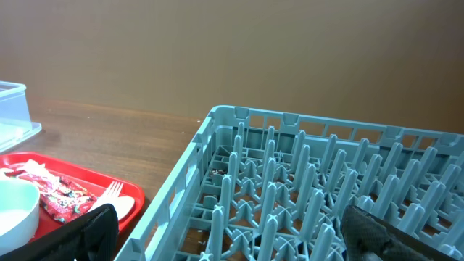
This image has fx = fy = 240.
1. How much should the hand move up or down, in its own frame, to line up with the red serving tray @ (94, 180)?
down: 16.0 centimeters
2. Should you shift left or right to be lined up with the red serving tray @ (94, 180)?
left
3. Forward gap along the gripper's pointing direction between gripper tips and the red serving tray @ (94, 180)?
23.5 centimeters
